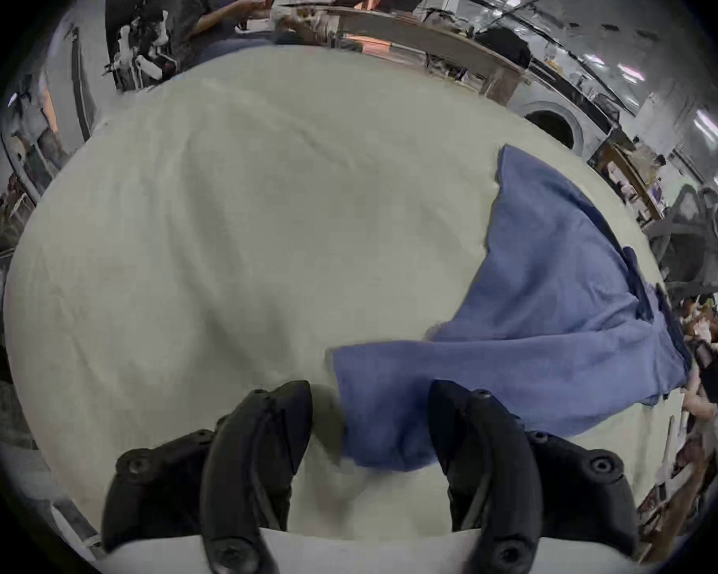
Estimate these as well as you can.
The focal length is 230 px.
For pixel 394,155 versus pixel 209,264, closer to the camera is pixel 209,264.
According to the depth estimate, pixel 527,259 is 13.9 centimeters from the camera.
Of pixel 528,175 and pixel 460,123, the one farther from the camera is pixel 460,123.
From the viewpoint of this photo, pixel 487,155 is 19.5 centimeters away.
